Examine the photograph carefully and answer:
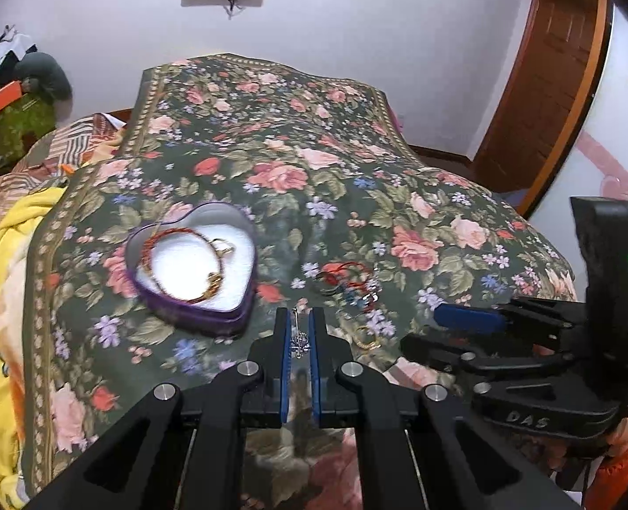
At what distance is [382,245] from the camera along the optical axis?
264mm

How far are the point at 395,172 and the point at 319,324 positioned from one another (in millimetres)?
281

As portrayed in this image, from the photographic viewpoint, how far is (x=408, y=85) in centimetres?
148.0

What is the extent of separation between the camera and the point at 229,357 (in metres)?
0.163

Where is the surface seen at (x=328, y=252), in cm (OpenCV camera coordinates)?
(1.3, -0.2, 24.4)

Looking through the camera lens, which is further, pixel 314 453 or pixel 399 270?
pixel 399 270

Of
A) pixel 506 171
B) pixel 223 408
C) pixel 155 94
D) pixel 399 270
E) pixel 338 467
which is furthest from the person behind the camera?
pixel 506 171

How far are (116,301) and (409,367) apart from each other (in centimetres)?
23.0

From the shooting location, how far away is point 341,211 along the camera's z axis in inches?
10.25

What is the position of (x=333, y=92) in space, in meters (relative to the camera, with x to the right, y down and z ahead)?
(0.061, -0.479, 0.698)

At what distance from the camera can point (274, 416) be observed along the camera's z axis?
67 millimetres

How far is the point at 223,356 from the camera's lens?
163mm

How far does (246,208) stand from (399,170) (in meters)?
0.213

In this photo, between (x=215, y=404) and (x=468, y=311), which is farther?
(x=468, y=311)

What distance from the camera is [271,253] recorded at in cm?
23.0

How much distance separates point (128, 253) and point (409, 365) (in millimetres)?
223

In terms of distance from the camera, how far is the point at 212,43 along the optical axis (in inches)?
40.10

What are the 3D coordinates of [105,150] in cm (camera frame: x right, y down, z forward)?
(-43.3, -21.7, 40.9)

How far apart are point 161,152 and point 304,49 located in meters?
1.364

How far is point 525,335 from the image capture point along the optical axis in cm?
13.9

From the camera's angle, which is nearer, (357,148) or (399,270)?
(399,270)

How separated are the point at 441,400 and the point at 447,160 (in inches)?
96.56

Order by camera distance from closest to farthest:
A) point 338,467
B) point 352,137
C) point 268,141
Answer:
point 338,467
point 268,141
point 352,137
